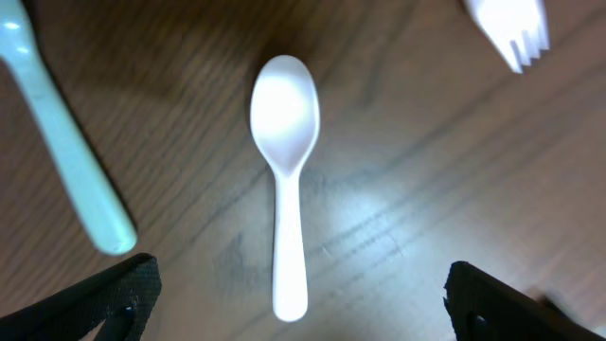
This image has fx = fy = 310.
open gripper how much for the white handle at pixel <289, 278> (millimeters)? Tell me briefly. Best guess: 17 mm.
